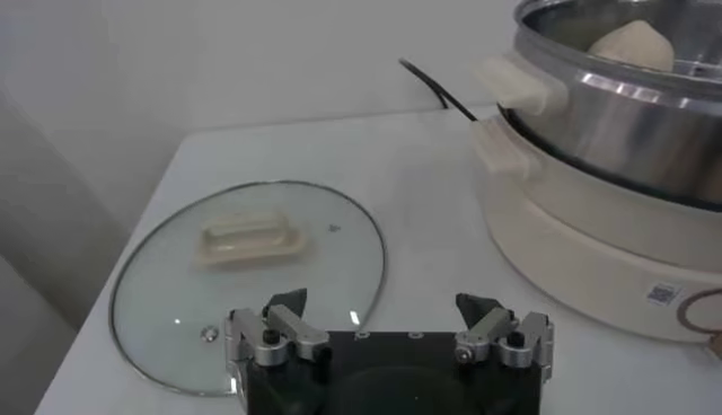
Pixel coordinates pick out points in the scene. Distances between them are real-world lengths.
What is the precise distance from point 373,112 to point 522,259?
392mm

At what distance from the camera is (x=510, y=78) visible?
285mm

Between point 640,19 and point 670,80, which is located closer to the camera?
point 670,80

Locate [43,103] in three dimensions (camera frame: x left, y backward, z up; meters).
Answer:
(0.497, -0.572, 0.165)

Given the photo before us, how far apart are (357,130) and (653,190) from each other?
1.470 ft

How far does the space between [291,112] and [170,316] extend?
39.9 cm

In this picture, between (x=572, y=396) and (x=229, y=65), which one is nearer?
(x=572, y=396)

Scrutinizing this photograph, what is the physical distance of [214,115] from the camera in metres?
0.625

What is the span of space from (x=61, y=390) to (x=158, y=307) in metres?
0.093

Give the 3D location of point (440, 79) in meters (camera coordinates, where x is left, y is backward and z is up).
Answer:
(-0.134, -0.641, 0.224)

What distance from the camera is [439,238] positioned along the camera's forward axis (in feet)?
1.423

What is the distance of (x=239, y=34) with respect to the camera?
21.80 inches

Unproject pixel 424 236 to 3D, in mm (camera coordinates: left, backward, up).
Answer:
(-73, -438, -32)

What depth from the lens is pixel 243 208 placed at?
46.8 cm

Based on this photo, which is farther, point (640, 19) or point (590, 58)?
point (640, 19)

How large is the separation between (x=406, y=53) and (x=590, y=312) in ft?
1.512

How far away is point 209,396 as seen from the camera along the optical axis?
0.298 m

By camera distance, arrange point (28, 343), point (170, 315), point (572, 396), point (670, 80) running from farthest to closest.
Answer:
point (28, 343) → point (170, 315) → point (572, 396) → point (670, 80)

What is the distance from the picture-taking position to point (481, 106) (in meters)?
0.682

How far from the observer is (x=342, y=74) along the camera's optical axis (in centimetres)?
61.3

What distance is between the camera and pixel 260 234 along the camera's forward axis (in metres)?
0.378

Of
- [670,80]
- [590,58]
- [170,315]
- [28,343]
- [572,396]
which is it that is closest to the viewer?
[670,80]

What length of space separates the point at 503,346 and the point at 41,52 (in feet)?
2.304
